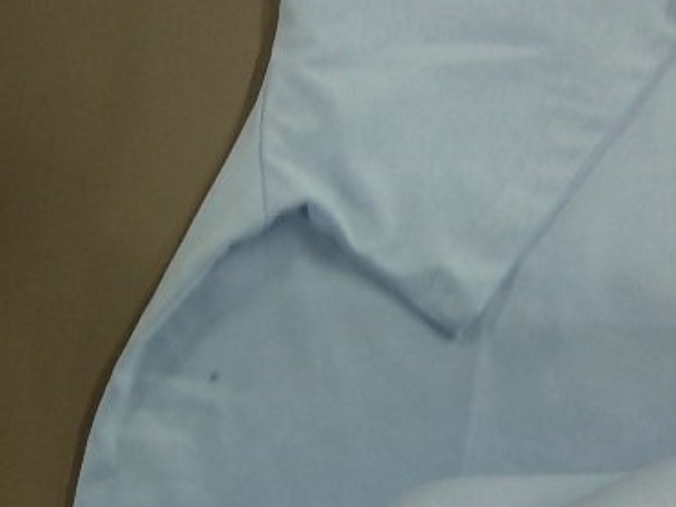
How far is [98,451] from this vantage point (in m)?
0.301

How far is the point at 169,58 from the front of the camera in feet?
1.017

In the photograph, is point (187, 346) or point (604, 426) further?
point (604, 426)

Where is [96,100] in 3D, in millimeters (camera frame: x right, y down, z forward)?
(-89, -57, 304)

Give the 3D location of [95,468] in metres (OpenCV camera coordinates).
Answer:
(-0.088, 0.078, 0.300)

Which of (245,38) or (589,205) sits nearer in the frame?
(245,38)

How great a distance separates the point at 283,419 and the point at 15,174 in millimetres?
133

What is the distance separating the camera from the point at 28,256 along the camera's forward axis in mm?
298

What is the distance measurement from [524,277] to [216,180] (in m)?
0.124

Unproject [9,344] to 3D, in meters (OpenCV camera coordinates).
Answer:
(-0.118, 0.033, 0.296)

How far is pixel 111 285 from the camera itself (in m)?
0.303

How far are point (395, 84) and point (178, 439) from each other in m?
0.157

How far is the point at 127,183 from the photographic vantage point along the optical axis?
1.003 ft

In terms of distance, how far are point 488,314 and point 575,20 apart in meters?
0.121

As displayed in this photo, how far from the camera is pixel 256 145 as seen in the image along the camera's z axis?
315 mm

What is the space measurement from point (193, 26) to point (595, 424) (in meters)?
0.215

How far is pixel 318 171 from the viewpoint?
319 millimetres

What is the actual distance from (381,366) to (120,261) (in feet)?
0.344

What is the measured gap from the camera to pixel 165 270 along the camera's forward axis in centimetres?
30.7

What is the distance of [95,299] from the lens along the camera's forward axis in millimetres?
302

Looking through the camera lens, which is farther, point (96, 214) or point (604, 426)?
point (604, 426)
